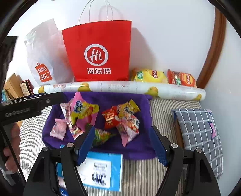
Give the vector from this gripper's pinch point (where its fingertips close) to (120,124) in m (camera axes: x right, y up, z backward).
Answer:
(-0.006, -0.021, -0.106)

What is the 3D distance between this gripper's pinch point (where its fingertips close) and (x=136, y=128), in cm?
11.3

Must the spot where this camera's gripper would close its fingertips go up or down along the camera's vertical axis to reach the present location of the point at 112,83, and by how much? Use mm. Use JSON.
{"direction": "up", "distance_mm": 100}

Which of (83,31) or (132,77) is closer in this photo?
(83,31)

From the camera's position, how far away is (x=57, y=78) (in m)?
0.313

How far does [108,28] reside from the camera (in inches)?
7.89

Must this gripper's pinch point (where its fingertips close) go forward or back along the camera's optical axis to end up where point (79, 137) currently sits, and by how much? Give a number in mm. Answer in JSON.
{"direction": "back", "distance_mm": 45}

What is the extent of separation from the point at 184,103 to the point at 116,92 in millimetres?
306

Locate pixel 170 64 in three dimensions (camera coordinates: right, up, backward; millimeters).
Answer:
(249, 199, -403)

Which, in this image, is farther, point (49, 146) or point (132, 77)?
point (132, 77)

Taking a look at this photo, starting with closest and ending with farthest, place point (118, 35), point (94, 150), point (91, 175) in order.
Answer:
point (91, 175)
point (94, 150)
point (118, 35)

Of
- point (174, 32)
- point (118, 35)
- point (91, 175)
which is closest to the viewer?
point (91, 175)

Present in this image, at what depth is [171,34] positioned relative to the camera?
28.8 centimetres

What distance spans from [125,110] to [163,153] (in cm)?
20.0

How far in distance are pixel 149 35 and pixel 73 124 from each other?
1.456ft

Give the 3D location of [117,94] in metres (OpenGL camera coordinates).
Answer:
(-0.018, 0.029, -0.326)

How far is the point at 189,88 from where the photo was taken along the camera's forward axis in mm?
319

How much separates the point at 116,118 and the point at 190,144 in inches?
9.63

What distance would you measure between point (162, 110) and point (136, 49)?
285 mm

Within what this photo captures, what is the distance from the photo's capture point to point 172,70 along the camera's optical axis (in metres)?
0.429

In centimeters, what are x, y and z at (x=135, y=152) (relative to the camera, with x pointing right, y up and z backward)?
(3.2, -12.1, -20.2)

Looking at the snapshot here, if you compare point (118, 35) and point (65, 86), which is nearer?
point (118, 35)

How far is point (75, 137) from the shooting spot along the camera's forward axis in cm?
24.3

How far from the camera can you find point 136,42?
0.337 m

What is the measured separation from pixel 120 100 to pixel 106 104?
0.052 m

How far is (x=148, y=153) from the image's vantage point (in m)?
0.198

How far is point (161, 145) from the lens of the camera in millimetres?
76
